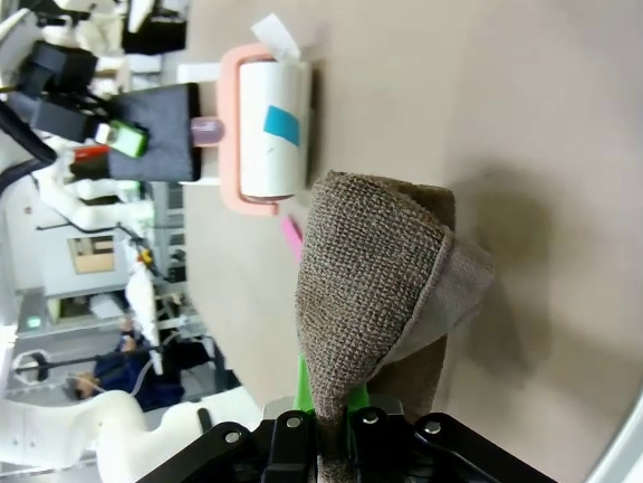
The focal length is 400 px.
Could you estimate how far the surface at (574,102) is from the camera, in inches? 5.8 inches
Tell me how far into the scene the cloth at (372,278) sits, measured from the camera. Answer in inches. 4.4 inches
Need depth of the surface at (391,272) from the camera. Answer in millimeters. 110 millimeters
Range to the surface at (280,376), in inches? 17.7 inches
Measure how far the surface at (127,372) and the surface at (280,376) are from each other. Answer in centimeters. 229.9 centimeters
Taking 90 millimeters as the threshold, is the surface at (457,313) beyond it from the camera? yes
